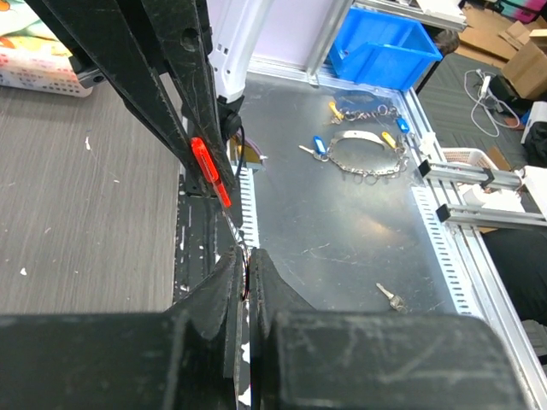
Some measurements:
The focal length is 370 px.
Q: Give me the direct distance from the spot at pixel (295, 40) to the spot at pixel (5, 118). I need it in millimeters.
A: 595mm
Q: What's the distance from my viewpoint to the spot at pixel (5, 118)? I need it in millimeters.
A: 564mm
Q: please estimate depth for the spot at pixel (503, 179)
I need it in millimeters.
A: 852mm
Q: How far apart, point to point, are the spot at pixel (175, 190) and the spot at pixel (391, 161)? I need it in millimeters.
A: 462mm
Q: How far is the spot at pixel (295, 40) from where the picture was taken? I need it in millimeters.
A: 831mm
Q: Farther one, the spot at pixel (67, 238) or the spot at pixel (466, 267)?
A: the spot at pixel (466, 267)
